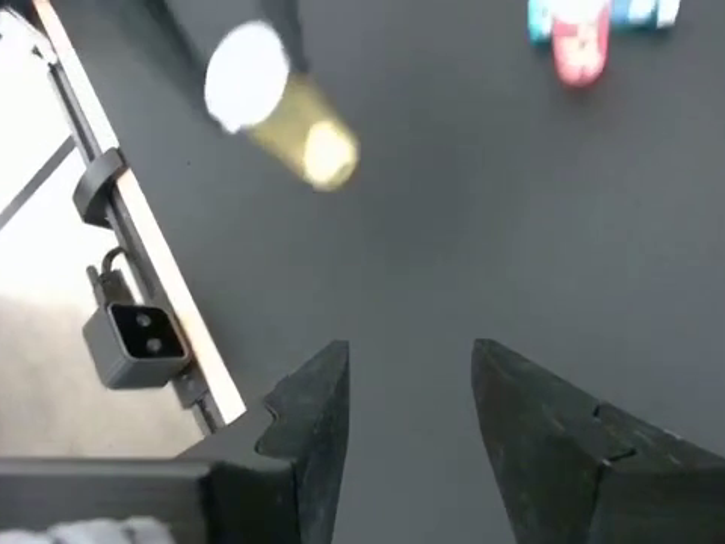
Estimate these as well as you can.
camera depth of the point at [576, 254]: 222 mm.
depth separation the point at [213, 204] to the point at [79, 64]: 98 mm.
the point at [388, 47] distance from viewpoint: 288 mm.
